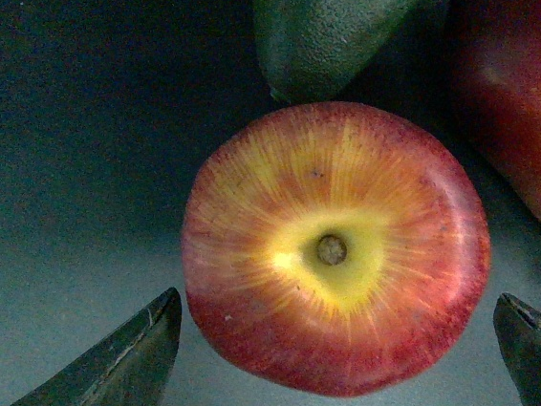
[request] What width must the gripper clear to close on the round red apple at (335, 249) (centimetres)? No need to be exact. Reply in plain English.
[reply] The round red apple at (335, 249) measures 7 centimetres across.
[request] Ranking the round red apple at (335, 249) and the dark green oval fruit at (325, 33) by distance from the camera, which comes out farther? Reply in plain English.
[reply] Comparing the dark green oval fruit at (325, 33) and the round red apple at (335, 249), the more distant object is the dark green oval fruit.
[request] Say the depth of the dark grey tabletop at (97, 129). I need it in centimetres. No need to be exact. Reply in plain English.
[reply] The scene depth at the dark grey tabletop at (97, 129) is 14 centimetres.
